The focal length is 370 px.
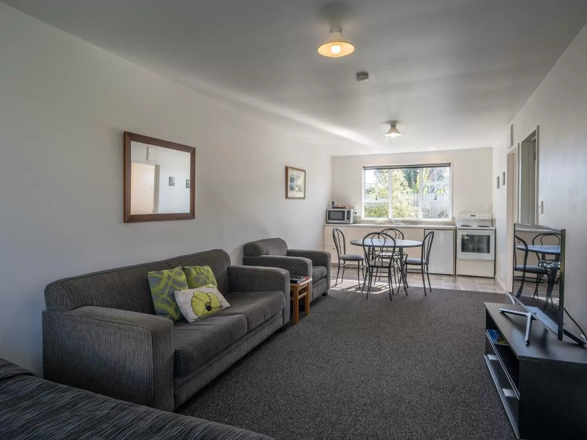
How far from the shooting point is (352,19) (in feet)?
7.39

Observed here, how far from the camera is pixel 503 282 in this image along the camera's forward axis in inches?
215

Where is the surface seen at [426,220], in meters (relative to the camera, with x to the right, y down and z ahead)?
(2.62, 0.00, 7.40)

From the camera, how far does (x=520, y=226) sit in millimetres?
2787

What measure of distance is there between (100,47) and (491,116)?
4.37 m

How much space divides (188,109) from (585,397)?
3604 millimetres

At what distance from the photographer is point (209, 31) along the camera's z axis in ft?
7.79

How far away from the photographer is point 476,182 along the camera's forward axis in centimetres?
702

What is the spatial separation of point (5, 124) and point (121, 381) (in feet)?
5.25

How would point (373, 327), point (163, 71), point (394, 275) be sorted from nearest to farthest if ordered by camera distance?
1. point (163, 71)
2. point (373, 327)
3. point (394, 275)

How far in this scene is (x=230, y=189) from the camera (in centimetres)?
431

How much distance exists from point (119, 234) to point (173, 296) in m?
0.64

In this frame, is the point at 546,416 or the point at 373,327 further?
the point at 373,327

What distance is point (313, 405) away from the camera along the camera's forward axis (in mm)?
2330

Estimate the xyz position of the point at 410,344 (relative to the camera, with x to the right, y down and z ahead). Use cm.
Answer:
(106, 112, 339)

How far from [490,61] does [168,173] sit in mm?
2819

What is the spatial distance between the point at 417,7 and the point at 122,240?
2.58 meters

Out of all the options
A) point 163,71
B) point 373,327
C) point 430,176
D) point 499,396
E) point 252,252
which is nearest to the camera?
point 499,396

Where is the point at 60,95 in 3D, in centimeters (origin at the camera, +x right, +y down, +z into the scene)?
(-154, -82, 239)

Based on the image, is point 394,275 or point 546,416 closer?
point 546,416

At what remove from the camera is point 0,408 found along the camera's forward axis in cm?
131

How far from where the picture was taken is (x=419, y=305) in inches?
184

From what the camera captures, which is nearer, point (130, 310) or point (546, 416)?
point (546, 416)
